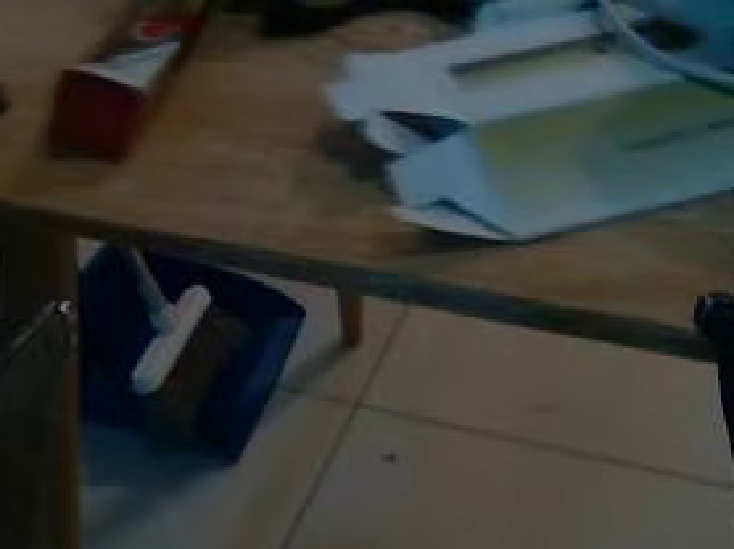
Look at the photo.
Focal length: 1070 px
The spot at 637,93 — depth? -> Approximately 32.1cm
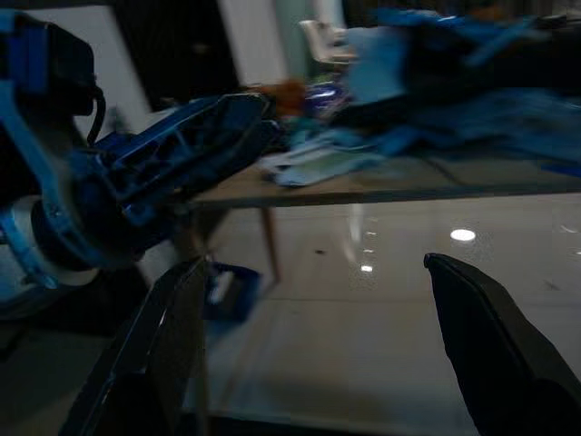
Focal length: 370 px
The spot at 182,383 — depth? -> Approximately 7.8cm
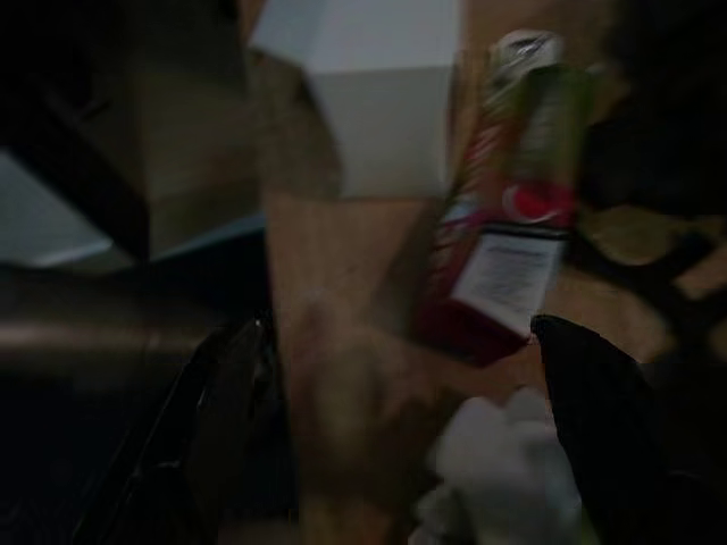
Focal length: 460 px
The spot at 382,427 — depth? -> Approximately 16.4cm
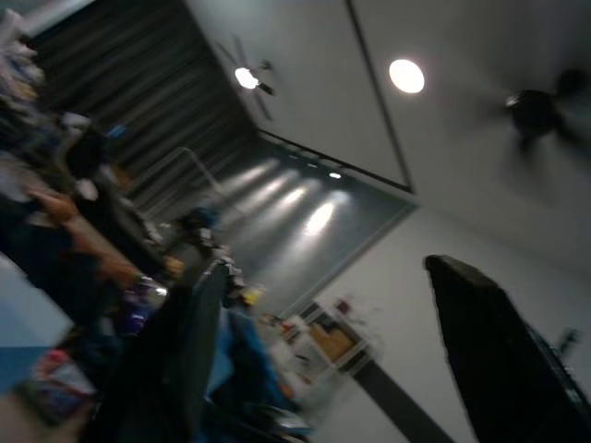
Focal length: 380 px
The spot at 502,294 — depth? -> Approximately 7.7cm
